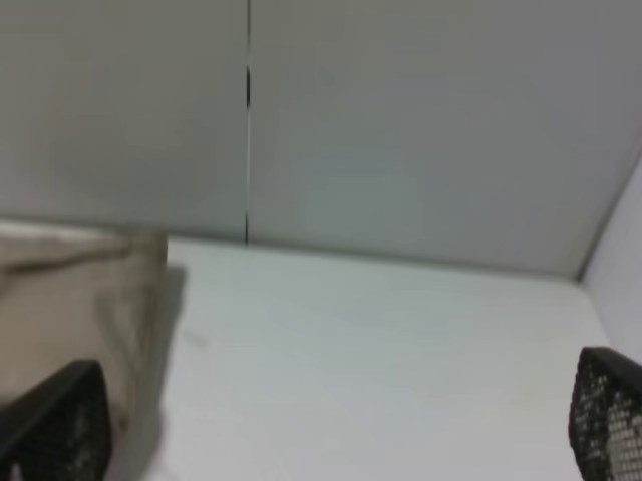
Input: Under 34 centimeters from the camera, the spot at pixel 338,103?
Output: no
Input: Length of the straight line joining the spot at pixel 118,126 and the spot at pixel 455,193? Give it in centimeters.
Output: 36.6
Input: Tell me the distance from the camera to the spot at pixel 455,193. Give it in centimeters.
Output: 65.8
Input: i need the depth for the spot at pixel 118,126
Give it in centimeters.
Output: 63.7
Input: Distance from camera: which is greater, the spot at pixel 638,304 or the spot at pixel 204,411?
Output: spot at pixel 638,304
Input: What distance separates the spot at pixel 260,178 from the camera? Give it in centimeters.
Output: 66.4
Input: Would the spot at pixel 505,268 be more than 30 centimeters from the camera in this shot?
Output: yes
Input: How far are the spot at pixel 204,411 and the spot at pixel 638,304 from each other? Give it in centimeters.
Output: 42.5
